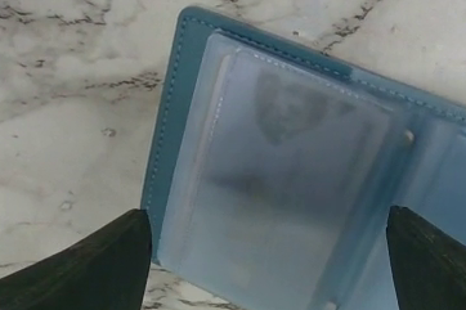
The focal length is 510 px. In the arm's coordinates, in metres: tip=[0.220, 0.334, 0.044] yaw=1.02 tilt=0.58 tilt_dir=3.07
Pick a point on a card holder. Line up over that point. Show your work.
Card holder: pixel (286, 152)
Where the gripper would land: (285, 195)
Offset right in the picture ~ 0.001 m
Offset up in the picture ~ 0.014 m
Picture right, in the arm's axes = (cos(yaw), sin(yaw)) = (cos(1.02), sin(1.02)) = (0.523, 0.852)
Picture up, in the arm's axes = (-sin(yaw), cos(yaw)) = (-0.852, 0.523)
Move = offset right * picture right + offset up * picture up = 0.001 * (0.523, 0.852) + 0.014 * (-0.852, 0.523) = (-0.011, 0.008) m
New position = tip + move = (0.220, 0.334) + (-0.011, 0.008) = (0.209, 0.342) m
Distance to move = sqrt((-0.011)**2 + 0.008**2) = 0.014 m
Lined up before moving (within 0.02 m)? 0.014 < 0.02, so yes
